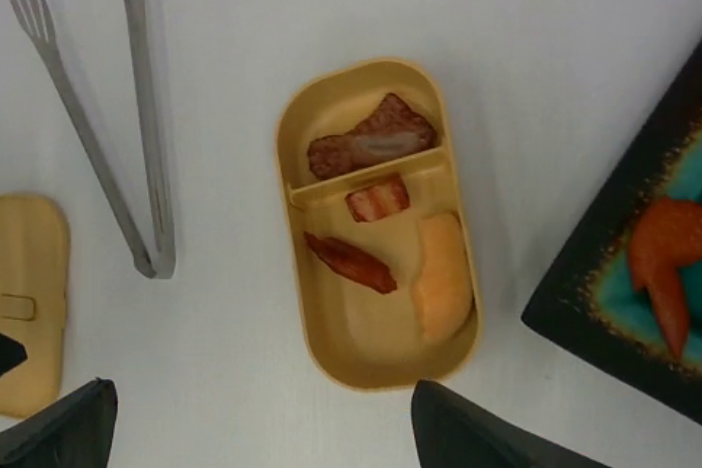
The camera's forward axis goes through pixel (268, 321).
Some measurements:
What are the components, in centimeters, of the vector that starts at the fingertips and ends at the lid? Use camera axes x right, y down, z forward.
(-20.7, -7.4, 32.6)
